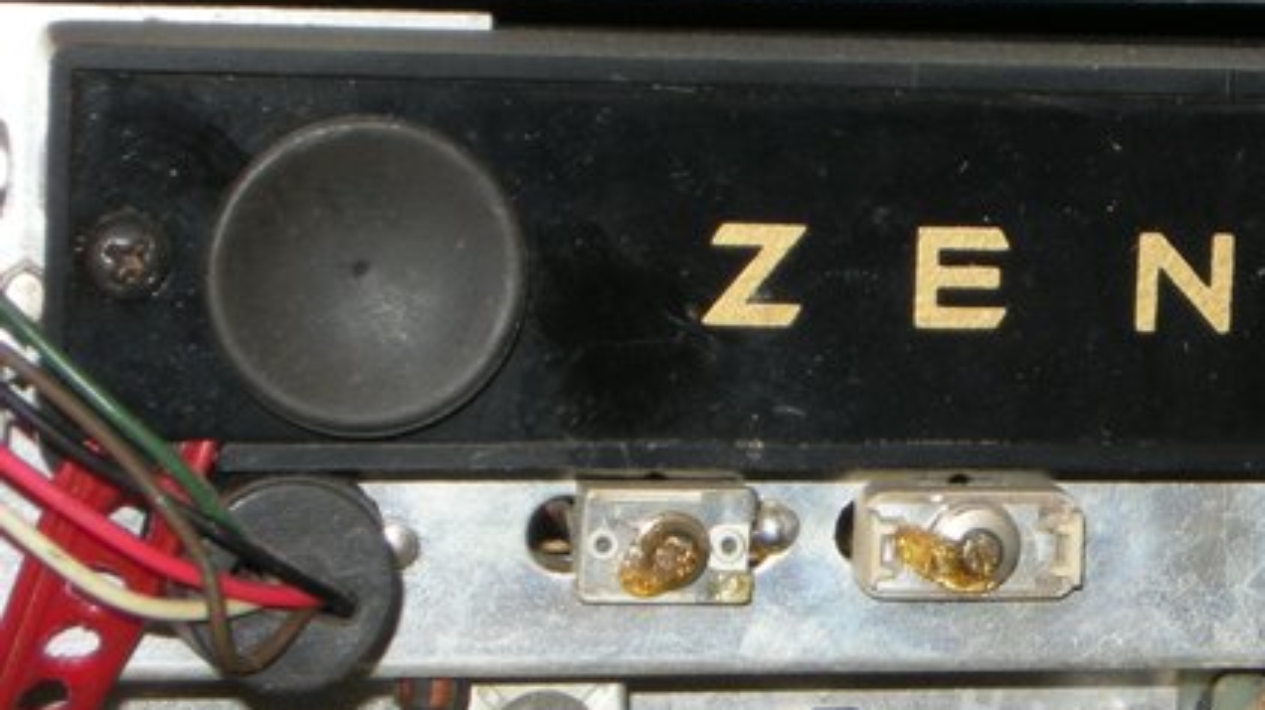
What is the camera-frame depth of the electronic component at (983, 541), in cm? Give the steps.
Edge pixels: (850, 540), (1087, 540)
Physical size across the line of sight ≈ 2.1 cm
Size in pixels = 1087 − 850 = 237 px
Focal length ≈ 7000 px
Depth = focal length × physical size ÷ size in pixels = 7000 × 2.1 ÷ 237 = 62.0 cm
